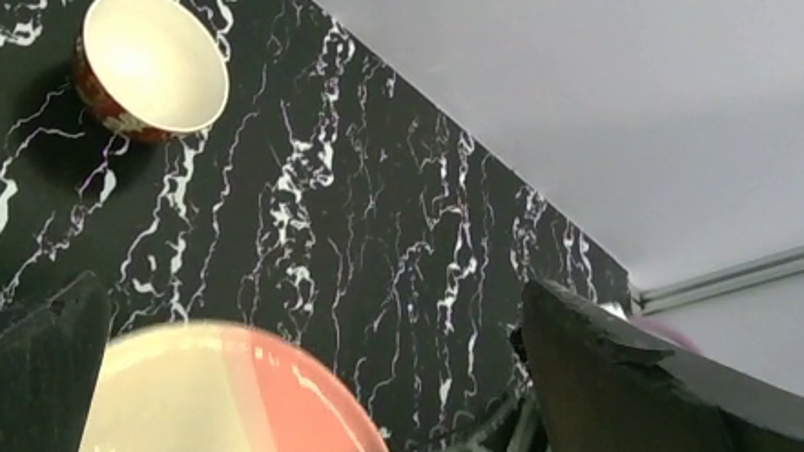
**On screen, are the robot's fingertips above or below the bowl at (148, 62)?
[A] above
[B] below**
B

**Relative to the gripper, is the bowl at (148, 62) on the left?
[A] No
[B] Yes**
B

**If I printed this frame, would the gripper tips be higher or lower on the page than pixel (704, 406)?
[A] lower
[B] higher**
B

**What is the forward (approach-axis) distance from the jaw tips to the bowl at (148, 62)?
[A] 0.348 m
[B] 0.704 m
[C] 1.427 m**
A

